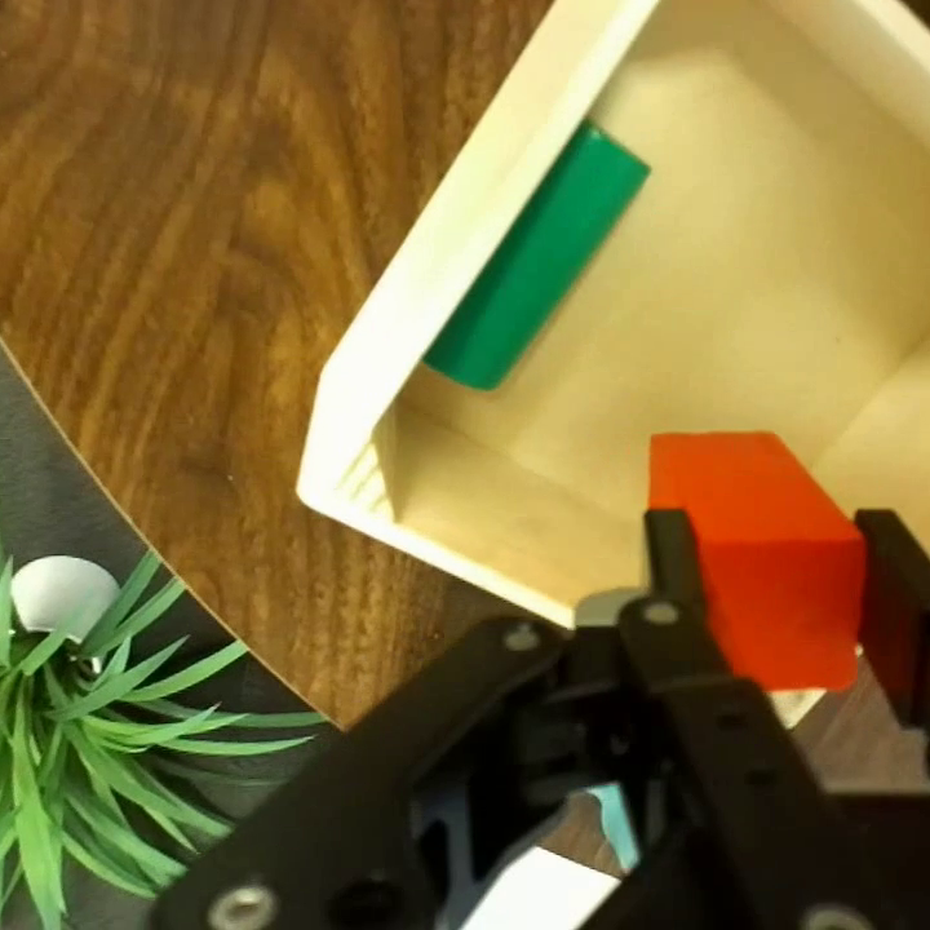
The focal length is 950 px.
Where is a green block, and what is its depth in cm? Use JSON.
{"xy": [539, 257], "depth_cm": 19.8}
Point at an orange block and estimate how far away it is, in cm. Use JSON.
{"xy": [764, 568], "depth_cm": 15.6}
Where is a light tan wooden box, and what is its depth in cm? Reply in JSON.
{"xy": [459, 233], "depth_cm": 17.0}
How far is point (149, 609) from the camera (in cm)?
82.1
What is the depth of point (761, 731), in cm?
9.4
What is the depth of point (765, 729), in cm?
9.5
